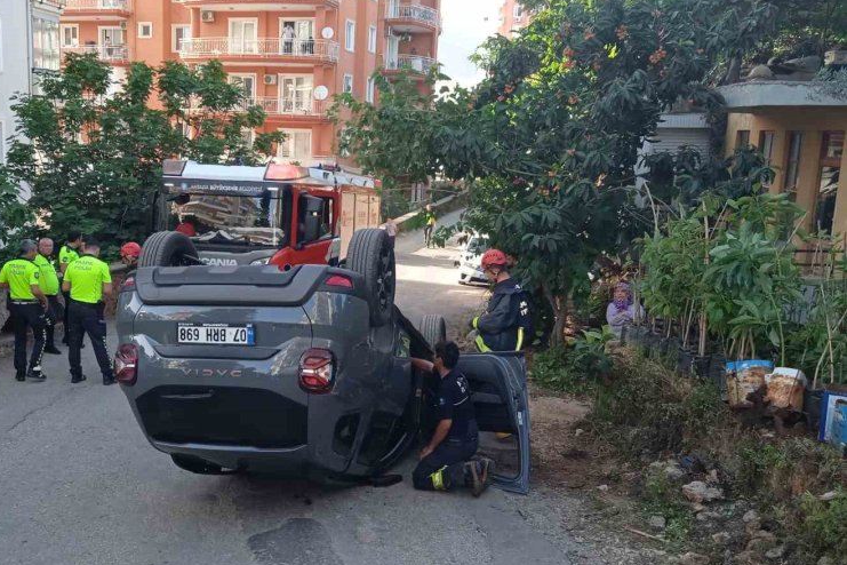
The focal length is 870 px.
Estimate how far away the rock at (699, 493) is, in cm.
656.2
